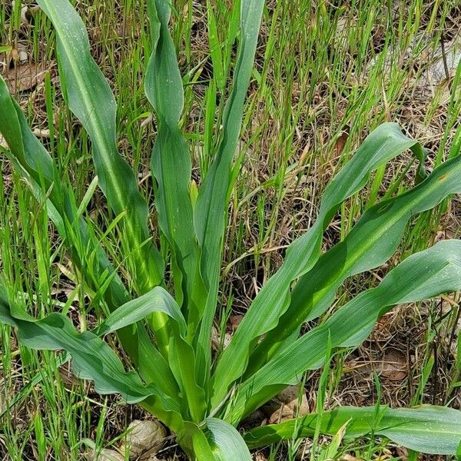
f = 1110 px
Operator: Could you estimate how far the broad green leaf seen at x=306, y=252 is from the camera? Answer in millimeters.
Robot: 996 millimeters.
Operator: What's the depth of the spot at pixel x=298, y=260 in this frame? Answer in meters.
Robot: 1.000 meters.
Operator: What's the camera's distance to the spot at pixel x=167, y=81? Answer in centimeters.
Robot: 100.8 centimeters.
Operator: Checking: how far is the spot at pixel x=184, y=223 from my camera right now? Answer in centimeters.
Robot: 102.9 centimeters.
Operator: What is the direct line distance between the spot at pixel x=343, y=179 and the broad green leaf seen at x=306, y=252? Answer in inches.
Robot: 2.9 inches.
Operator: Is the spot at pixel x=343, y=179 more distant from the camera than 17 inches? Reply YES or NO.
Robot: YES.
